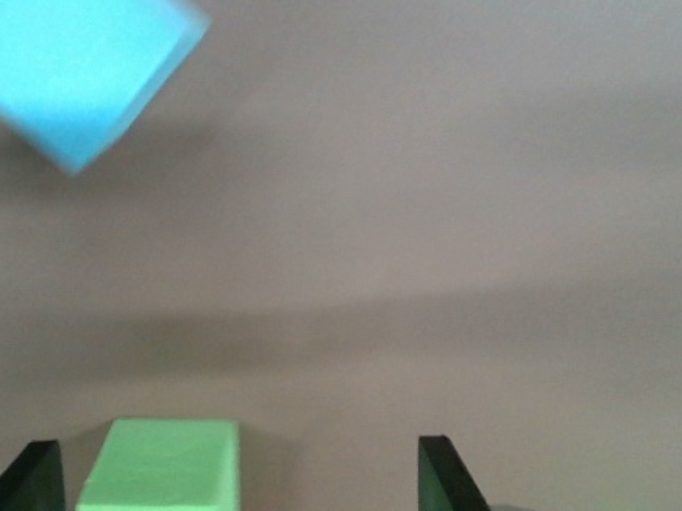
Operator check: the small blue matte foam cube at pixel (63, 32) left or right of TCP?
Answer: Left, that's it.
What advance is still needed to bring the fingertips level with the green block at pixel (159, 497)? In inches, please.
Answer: Still 2.3 in.
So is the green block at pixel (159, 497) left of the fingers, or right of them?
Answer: The green block at pixel (159, 497)? left.
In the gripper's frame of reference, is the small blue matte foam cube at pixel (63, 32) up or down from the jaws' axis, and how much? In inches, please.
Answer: Go 4.5 in up.
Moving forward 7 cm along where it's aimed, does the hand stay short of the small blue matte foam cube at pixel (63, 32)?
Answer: No
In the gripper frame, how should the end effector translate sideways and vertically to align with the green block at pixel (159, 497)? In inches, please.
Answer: You'd move 1.4 in left and 2.0 in down.
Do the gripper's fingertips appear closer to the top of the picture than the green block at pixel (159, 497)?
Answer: Yes.
